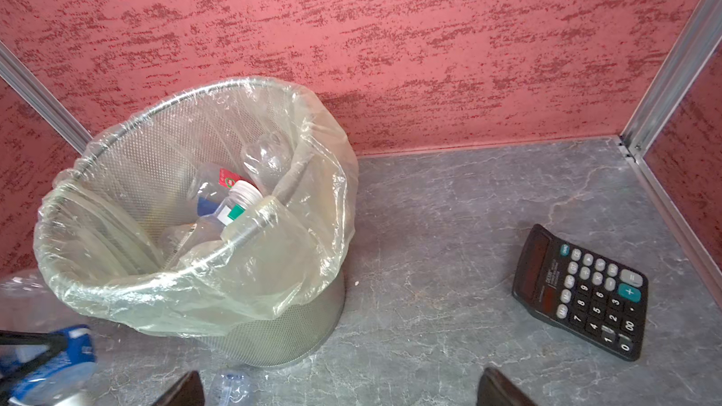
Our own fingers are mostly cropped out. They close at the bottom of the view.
The off-center distance of the black calculator from the gripper centerline is 307 millimetres to the right.
For the fingertips to be even with the black calculator, the arm must advance 245 millimetres.
